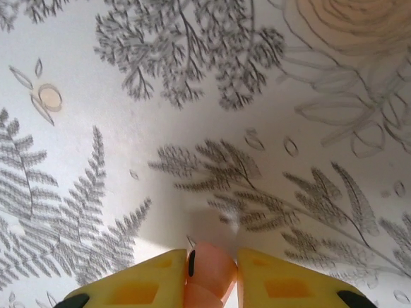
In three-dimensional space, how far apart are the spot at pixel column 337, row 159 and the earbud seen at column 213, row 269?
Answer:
About 2.0 inches apart.
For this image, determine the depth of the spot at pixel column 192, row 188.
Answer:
I'd say 3.5 inches.
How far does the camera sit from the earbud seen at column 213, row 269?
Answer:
Somewhere near 3.4 inches.
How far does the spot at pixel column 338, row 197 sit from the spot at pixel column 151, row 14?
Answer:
About 2.9 inches, straight-line.
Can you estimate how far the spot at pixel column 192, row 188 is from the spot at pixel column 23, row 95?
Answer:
About 2.3 inches.
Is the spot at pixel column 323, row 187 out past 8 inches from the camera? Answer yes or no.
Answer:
no
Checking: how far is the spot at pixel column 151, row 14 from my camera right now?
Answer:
Estimated at 2.7 inches.
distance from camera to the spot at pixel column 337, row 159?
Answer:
About 3.1 inches from the camera.
